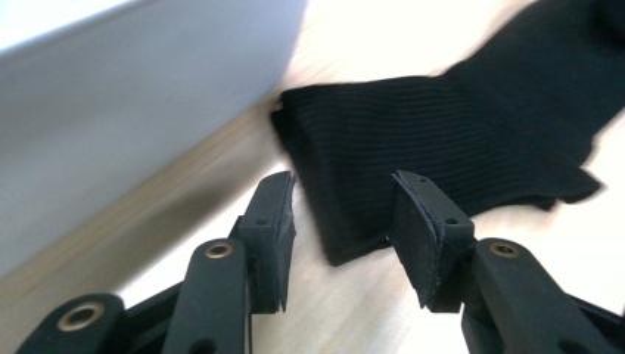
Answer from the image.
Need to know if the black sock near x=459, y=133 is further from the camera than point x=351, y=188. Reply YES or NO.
YES
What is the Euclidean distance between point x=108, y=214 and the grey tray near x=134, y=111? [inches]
2.1 in
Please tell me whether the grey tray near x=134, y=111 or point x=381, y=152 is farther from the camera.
Point x=381, y=152
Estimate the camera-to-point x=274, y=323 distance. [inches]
4.5 in
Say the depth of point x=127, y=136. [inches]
3.4 in
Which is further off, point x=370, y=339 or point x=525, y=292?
Point x=370, y=339
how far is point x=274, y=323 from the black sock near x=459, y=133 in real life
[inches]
5.0 in
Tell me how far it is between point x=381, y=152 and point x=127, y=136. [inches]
3.9 in
